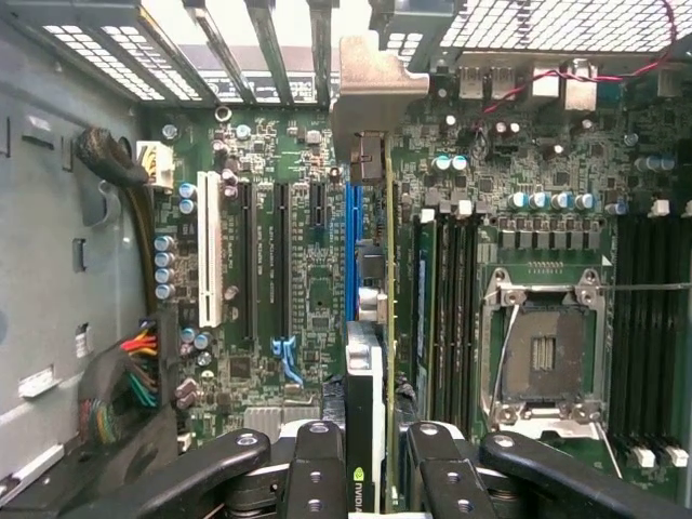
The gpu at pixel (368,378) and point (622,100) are 24.0cm apart.
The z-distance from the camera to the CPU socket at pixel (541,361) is 25.7cm.
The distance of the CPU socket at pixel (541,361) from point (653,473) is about 10.5cm.
